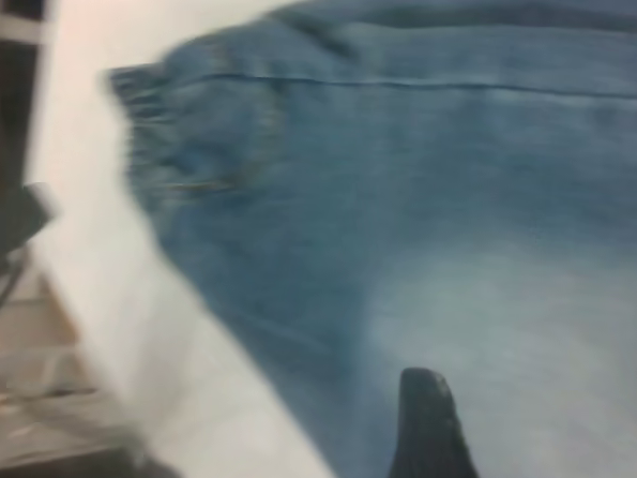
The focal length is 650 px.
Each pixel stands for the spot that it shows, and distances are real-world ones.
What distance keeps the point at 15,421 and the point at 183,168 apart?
86.7 centimetres

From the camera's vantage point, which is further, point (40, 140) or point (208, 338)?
point (40, 140)

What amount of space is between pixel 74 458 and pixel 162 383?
630 millimetres

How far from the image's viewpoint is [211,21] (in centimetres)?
44.8

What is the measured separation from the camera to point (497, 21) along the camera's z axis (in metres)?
0.271

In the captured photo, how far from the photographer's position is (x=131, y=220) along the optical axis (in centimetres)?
55.9

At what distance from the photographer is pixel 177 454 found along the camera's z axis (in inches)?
19.55

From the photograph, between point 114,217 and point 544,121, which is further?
point 114,217

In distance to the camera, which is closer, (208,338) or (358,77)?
(358,77)

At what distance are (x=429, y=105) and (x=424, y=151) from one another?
0.020 m

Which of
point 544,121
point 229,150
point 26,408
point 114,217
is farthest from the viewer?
point 26,408

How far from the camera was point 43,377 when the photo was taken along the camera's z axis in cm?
132.1

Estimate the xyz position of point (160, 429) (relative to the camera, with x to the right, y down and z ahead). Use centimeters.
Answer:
(-12.6, 15.1, 51.9)

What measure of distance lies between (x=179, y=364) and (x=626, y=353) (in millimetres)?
344

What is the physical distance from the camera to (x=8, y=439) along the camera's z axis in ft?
3.367

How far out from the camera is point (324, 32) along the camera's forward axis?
1.105ft

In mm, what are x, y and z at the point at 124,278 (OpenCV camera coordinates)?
(-170, 34, 571)

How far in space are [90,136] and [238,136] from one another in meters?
0.311

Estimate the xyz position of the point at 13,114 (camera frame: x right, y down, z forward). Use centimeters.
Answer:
(-64.5, -26.4, 138.1)

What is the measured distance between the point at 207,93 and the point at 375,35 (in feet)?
0.351

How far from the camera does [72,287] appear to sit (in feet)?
2.188

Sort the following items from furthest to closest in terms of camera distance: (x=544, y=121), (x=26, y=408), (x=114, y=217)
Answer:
(x=26, y=408), (x=114, y=217), (x=544, y=121)

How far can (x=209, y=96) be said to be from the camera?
1.214 ft
